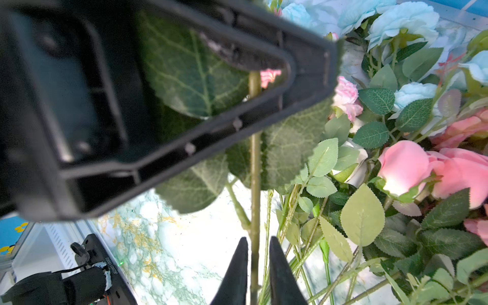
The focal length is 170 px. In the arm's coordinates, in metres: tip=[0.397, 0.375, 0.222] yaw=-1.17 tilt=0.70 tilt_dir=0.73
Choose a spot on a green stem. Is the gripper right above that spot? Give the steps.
Green stem: pixel (255, 259)
Where the gripper would land: (254, 246)
Gap right in the picture ≈ 0.002 m
Gap up in the picture ≈ -0.003 m
Picture right, in the arm's axes = (cos(yaw), sin(yaw)) = (cos(-1.17), sin(-1.17)) = (0.390, -0.921)
Picture up, in the arm's axes = (-sin(yaw), cos(yaw)) = (0.921, 0.390)
Move = gap right * picture right + gap up * picture up = 0.002 * (0.390, -0.921) + (-0.003) * (0.921, 0.390) = (-0.002, -0.003) m
Goal = tip + move = (0.397, 0.375) + (-0.002, -0.003) = (0.395, 0.372) m
Length of the move = sqrt((-0.002)^2 + (-0.003)^2) = 0.004 m
Lined up (within 0.02 m)? 0.004 < 0.02, so yes
